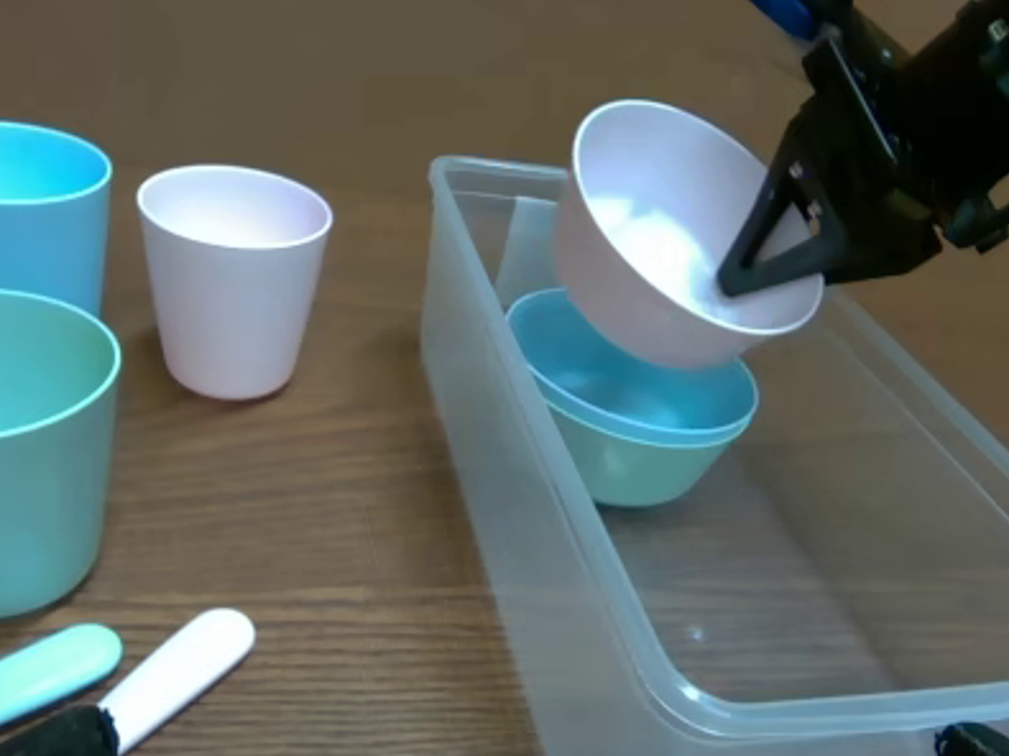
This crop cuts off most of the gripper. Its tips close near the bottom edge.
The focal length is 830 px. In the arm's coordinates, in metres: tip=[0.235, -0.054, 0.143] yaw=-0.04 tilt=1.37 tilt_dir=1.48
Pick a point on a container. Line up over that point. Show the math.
Container: at (864, 596)
Spot straight below the gripper: below the image
Gap right in the image ~ 0.195 m
Gap up in the image ~ 0.200 m
Image right, in the arm's axes = (cos(yaw), sin(yaw)) = (cos(-0.04), sin(-0.04)) = (0.999, -0.040)
Image up, in the arm's axes = (-sin(yaw), cos(yaw)) = (0.040, 0.999)
Move = gap right * image right + gap up * image up = 0.195 * (0.999, -0.040) + 0.200 * (0.040, 0.999) = (0.203, 0.192) m
Target = tip + move = (0.235, -0.054) + (0.203, 0.192) = (0.438, 0.138) m
Distance to move = sqrt(0.203**2 + 0.192**2) = 0.279 m
Lined up to begin with (within 0.02 m)? 0.279 >= 0.02, so no
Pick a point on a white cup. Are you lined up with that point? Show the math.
White cup: at (233, 223)
Spot straight below the gripper: below the image
Gap right in the image ~ -0.112 m
Gap up in the image ~ 0.303 m
Image right, in the arm's axes = (cos(yaw), sin(yaw)) = (cos(-0.04), sin(-0.04)) = (0.999, -0.040)
Image up, in the arm's axes = (-sin(yaw), cos(yaw)) = (0.040, 0.999)
Move = gap right * image right + gap up * image up = -0.112 * (0.999, -0.040) + 0.303 * (0.040, 0.999) = (-0.100, 0.307) m
Target = tip + move = (0.235, -0.054) + (-0.100, 0.307) = (0.135, 0.253) m
Distance to move = sqrt((-0.100)**2 + 0.307**2) = 0.323 m
Lined up (within 0.02 m)? 0.323 >= 0.02, so no
